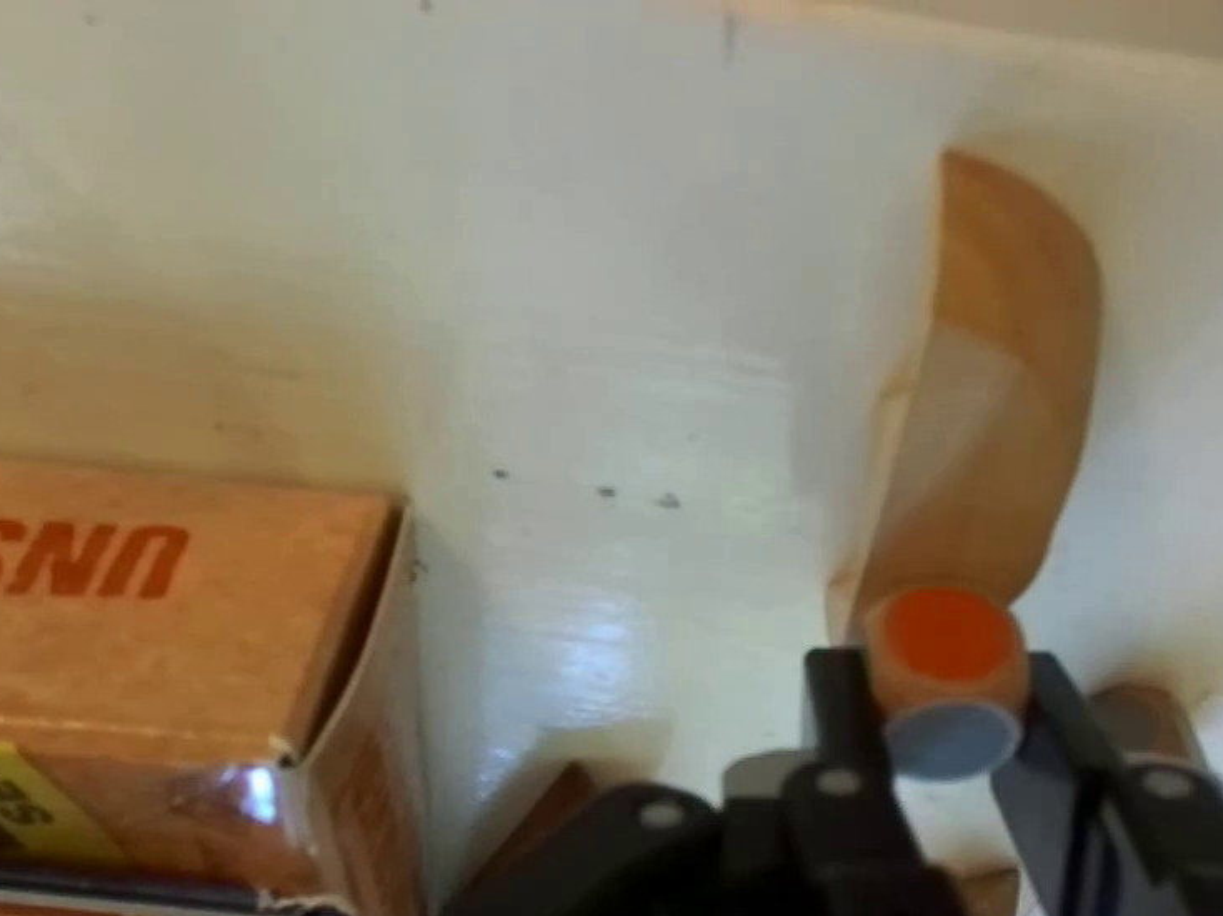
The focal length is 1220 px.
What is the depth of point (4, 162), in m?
0.150
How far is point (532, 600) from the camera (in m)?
0.197
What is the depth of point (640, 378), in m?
0.168
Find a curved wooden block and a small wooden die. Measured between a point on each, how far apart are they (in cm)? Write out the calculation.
Curved wooden block: pixel (1005, 383), depth: about 13.9 cm
Small wooden die: pixel (950, 635), depth: about 15.1 cm
Difference in the image plane: about 2.9 cm
Depth difference = 15.1 - 13.9 = 1.2 cm
Total distance = sqrt(difference in the image plane^2 + depth difference^2) = sqrt(2.9^2 + 1.2^2) = 3.1 cm
